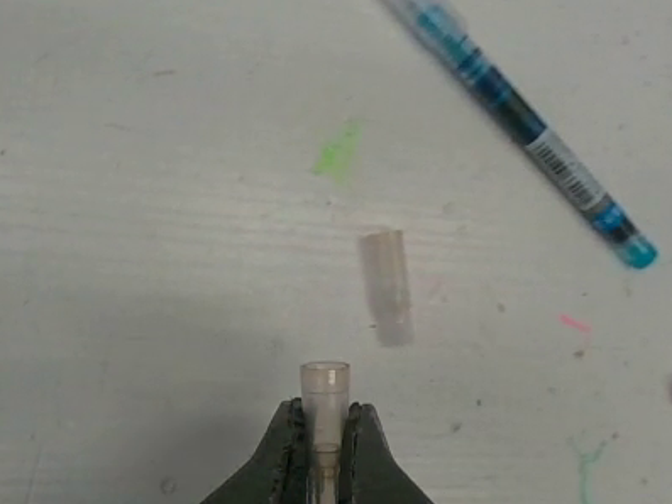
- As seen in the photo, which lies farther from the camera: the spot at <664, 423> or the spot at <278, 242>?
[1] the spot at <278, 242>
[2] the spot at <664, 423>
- [2] the spot at <664, 423>
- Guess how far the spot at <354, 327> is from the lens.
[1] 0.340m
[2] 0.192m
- [2] 0.192m
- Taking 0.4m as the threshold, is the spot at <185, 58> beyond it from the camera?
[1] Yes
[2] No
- [2] No
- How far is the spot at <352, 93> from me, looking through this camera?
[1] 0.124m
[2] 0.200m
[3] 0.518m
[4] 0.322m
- [2] 0.200m
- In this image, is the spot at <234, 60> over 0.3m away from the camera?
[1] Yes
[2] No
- [2] No
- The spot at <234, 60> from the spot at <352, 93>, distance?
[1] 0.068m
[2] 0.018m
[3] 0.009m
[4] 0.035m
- [4] 0.035m
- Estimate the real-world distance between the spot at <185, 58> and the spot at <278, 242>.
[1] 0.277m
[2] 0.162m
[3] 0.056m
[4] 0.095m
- [3] 0.056m
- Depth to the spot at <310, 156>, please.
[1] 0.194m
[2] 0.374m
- [1] 0.194m
